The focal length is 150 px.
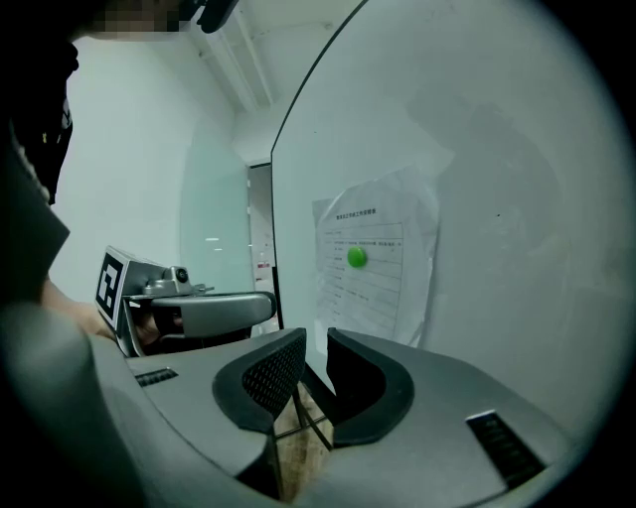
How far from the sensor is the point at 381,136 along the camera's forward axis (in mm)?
150

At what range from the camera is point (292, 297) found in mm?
460

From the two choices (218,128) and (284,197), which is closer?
(284,197)

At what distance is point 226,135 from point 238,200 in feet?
3.40

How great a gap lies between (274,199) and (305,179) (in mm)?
300

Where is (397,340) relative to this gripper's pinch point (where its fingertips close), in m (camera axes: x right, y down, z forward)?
(0.098, 0.050, 0.041)

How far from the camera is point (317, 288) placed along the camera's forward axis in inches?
12.02

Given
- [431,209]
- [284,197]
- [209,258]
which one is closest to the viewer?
[431,209]

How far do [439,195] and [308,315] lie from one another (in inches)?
13.92

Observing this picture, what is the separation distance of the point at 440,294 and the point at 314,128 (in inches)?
15.16

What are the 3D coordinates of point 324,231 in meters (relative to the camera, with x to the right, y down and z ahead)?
(0.011, -0.037, 0.267)

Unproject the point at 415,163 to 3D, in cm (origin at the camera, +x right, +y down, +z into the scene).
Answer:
(9.7, -8.9, 12.1)

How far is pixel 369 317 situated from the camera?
187 millimetres

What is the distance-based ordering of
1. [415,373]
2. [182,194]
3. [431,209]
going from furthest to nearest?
[182,194] → [431,209] → [415,373]

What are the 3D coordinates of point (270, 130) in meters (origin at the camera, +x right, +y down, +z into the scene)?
(-0.615, -1.575, 1.579)

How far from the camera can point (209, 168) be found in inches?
38.73

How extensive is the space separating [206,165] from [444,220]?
1481mm

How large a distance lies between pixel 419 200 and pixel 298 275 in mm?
335

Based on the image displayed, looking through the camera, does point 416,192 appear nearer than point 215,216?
Yes

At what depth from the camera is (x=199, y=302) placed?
0.275 ft

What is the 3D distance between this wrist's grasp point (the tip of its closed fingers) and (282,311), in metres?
0.55

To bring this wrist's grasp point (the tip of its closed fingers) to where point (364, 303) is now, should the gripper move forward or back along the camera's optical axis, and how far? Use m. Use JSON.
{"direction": "forward", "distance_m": 0.088}

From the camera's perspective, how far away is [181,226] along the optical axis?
749 millimetres

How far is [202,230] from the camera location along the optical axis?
0.93m

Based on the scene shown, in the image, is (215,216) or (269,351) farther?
(215,216)

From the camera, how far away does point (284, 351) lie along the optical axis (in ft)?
0.25

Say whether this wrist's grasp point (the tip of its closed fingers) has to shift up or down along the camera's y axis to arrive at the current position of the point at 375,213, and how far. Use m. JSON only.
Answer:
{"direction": "up", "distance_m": 0.100}
